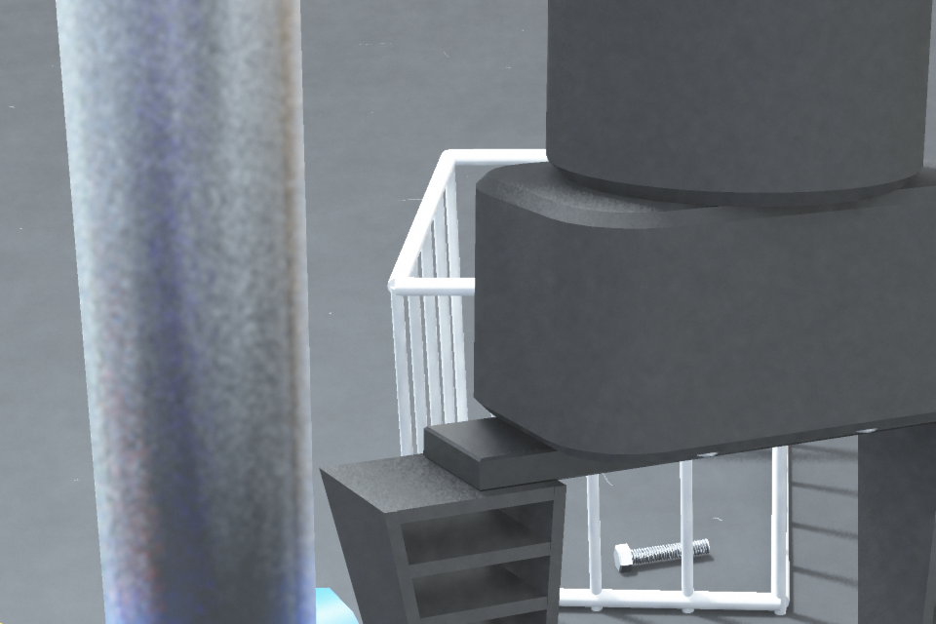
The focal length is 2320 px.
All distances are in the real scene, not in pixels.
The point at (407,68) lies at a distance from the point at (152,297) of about 143.9 cm.
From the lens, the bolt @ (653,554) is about 118.7 cm away.
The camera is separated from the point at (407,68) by 204.7 cm.
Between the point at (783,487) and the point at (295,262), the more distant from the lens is the point at (783,487).
